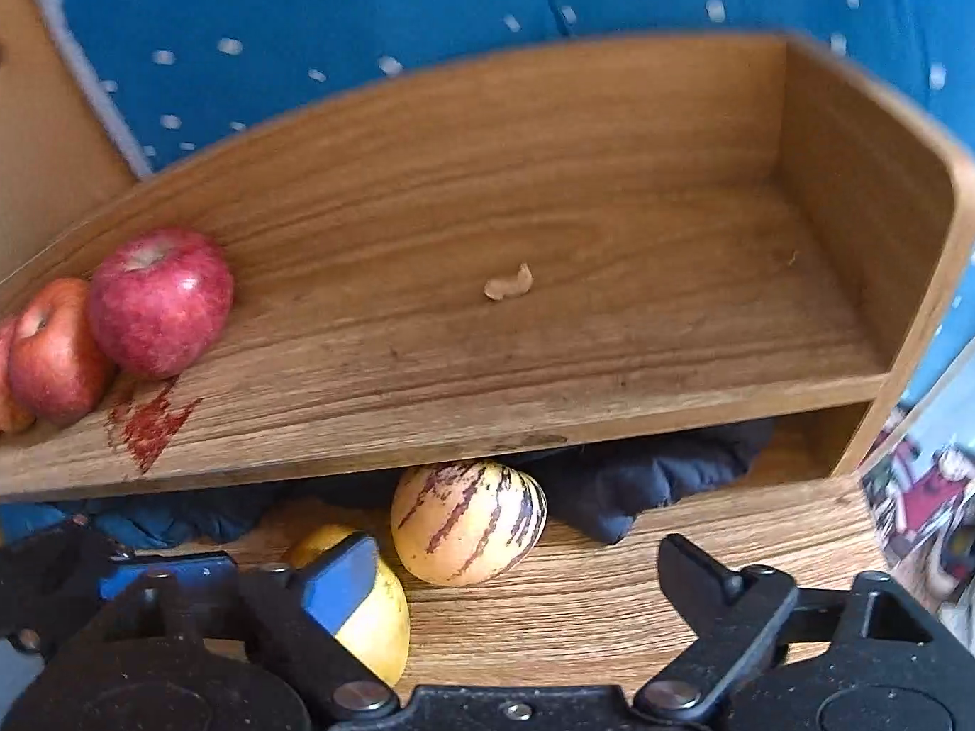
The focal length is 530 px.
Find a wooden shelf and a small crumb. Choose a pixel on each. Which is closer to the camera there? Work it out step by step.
Wooden shelf: at (618, 364), depth: about 15.4 cm
Small crumb: at (508, 283), depth: about 18.0 cm
Depths: 15.4 < 18.0
Closer to the camera: wooden shelf
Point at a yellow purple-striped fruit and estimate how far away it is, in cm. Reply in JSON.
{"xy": [468, 522], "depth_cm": 16.0}
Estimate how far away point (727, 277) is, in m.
0.163
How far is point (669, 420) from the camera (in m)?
0.144
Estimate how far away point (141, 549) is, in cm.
22.5
